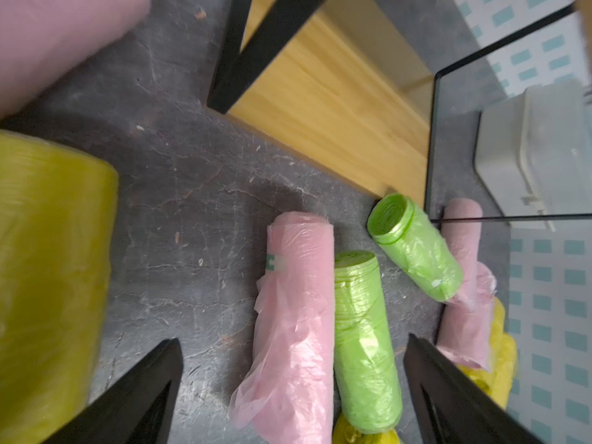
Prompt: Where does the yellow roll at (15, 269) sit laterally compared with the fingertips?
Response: left 9.6 cm

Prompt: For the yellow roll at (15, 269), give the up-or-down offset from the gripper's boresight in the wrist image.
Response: up 3.3 cm

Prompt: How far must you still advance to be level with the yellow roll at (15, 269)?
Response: approximately 0.7 cm

